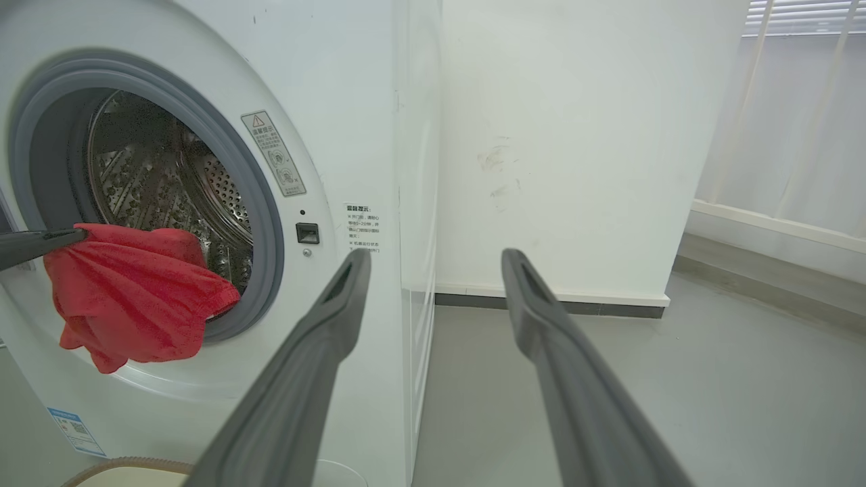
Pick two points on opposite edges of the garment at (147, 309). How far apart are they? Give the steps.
True size ≈ 13.4 cm
Endpoints: (132, 229), (157, 361)
Size in pixels = √((157 - 132)² + (361 - 229)²) = 134 px
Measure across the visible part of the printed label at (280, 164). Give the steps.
True size ≈ 8.2 cm
Endpoints: (253, 113), (297, 194)
Size in pixels = √((297 - 253)² + (194 - 113)²) = 92 px
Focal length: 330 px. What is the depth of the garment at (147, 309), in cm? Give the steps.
Depth = focal length · true size / size in pixels = 330 · 13.4 / 134 = 33.0 cm
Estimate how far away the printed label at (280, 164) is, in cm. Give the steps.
Depth = focal length · true size / size in pixels = 330 · 8.2 / 92 = 29.4 cm
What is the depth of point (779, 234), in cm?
121.1
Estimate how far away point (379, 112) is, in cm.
27.3
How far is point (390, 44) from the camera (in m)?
0.254
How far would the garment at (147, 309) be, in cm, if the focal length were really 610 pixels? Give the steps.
Depth = focal length · true size / size in pixels = 610 · 13.4 / 134 = 61.0 cm
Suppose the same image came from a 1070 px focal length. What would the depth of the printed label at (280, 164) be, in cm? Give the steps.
Depth = focal length · true size / size in pixels = 1070 · 8.2 / 92 = 95.4 cm
